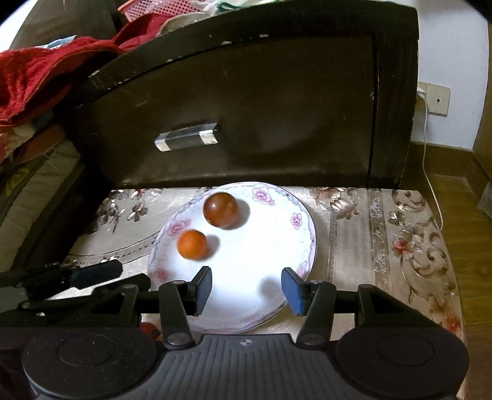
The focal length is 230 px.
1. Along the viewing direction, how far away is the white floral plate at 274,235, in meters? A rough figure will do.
Roughly 0.24 meters.
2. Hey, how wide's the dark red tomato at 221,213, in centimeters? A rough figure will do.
Probably around 4 centimeters.
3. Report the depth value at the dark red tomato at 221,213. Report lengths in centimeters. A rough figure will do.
Somewhere near 24 centimeters.
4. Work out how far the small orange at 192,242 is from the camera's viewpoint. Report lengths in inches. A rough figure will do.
That's 9 inches.
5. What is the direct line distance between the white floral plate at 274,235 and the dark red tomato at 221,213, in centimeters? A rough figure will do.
Somewhere around 6 centimeters.
